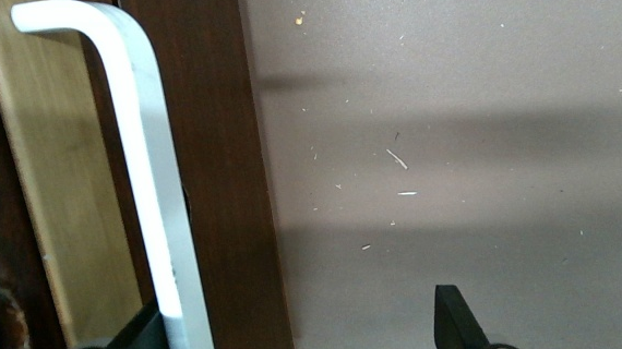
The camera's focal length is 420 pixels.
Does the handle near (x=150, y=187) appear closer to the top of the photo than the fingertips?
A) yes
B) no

A)

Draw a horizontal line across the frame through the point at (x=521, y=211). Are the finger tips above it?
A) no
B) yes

A)

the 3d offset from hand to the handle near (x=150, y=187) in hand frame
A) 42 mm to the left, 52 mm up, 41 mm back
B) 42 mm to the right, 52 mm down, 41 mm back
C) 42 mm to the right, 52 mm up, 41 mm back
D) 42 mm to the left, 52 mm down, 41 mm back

A)

